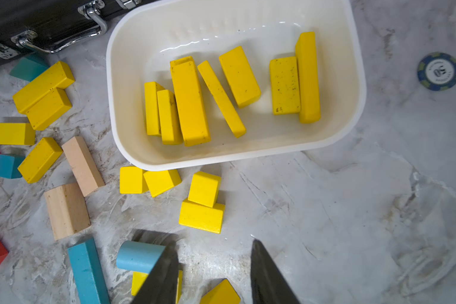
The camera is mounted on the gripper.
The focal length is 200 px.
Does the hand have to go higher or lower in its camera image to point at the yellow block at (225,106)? up
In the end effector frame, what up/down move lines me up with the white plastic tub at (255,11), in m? up: 0.106 metres
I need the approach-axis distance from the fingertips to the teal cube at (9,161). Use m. approx. 0.175 metres
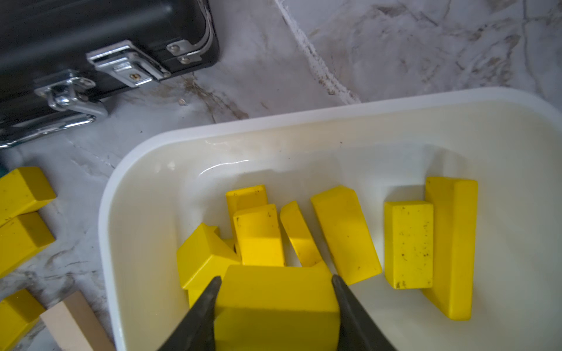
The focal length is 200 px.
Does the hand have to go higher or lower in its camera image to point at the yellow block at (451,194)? up
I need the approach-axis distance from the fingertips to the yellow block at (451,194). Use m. approx. 0.050 metres
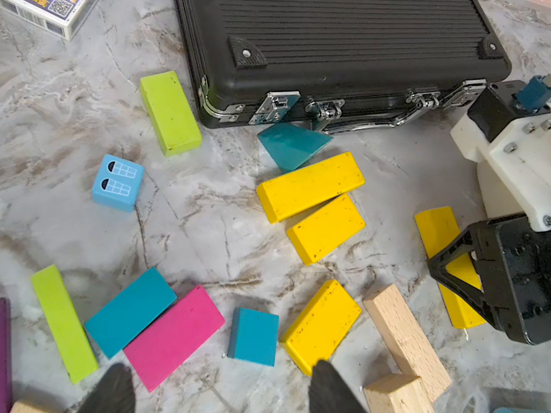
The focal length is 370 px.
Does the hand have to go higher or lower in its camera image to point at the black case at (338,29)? up
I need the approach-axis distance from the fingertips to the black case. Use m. approx. 0.253 metres
